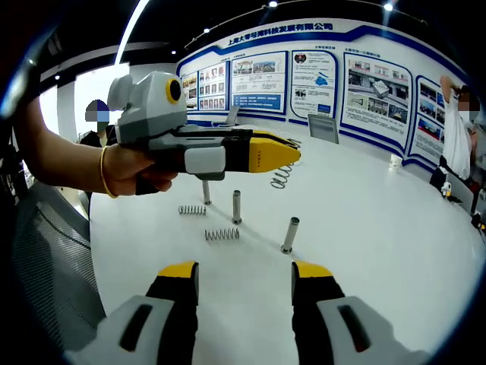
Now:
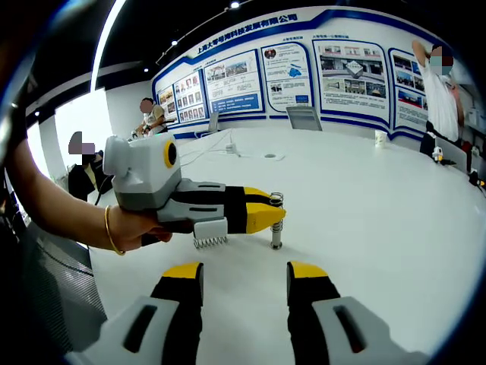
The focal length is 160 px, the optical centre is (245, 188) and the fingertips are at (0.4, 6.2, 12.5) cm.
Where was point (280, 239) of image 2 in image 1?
[291, 245]
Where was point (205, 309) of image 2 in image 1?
[200, 309]
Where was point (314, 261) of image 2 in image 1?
[319, 263]
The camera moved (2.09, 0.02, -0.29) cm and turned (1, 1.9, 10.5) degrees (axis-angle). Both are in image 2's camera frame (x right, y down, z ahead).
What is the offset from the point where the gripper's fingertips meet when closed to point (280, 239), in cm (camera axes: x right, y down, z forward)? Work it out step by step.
Same point in image 1: (291, 245)
Lens distortion: too large to triangulate
Depth by eye ≈ 20.4 cm
Right of the camera ≈ 4.7 cm
Down from the camera ≈ 6.9 cm
Offset = (right, down, depth) - fingertips = (4.7, 6.9, 20.4) - (0.4, 6.2, 12.5) = (4.3, 0.7, 7.9) cm
Between the fingers? no
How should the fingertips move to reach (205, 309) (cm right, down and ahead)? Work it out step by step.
Same point in image 1: (200, 309)
Lens distortion: too large to triangulate
Depth by eye ≈ 13.7 cm
Right of the camera ≈ -4.5 cm
Down from the camera ≈ 13.6 cm
Offset = (right, down, depth) - fingertips = (-4.5, 13.6, 13.7) - (0.4, 6.2, 12.5) = (-4.9, 7.4, 1.2) cm
Between the fingers? no
